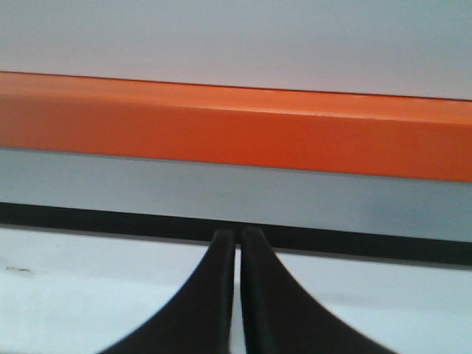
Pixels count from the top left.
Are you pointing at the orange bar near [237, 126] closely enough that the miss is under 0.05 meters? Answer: Yes.
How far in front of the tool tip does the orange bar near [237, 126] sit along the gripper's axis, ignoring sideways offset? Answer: About 0.048 meters.
